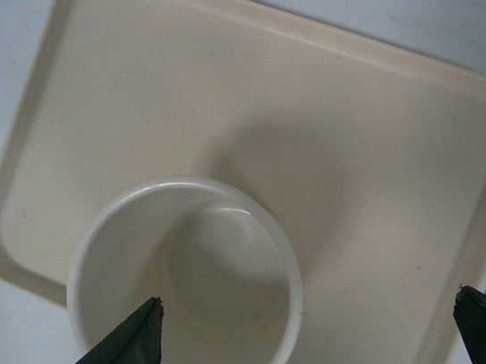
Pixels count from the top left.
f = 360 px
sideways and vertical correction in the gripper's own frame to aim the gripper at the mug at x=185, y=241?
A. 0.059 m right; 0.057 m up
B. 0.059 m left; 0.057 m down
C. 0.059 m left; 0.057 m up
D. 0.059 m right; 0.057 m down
B.
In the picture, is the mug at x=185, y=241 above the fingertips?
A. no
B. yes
B.
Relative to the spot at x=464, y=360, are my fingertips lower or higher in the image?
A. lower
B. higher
B.
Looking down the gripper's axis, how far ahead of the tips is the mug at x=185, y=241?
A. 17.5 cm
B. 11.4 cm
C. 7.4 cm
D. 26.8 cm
B.
